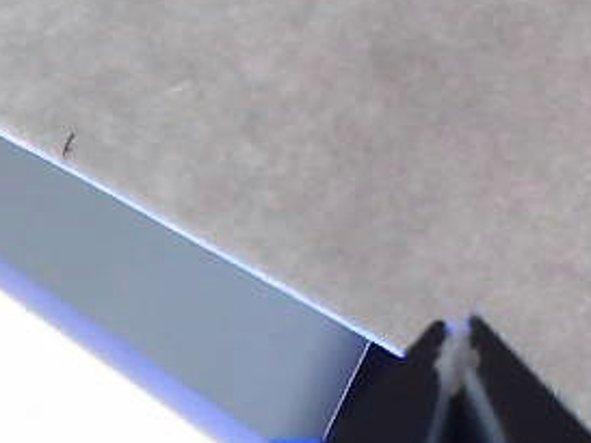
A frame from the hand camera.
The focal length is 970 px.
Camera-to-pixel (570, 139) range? about 10.5 inches
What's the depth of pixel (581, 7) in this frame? about 10.6 inches
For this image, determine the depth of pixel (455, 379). about 4.4 inches
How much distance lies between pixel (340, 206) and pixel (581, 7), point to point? about 3.8 inches
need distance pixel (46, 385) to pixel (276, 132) about 4.9 inches
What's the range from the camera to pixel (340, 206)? about 12.1 inches
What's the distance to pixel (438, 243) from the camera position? about 11.3 inches
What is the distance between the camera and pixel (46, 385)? about 14.4 inches
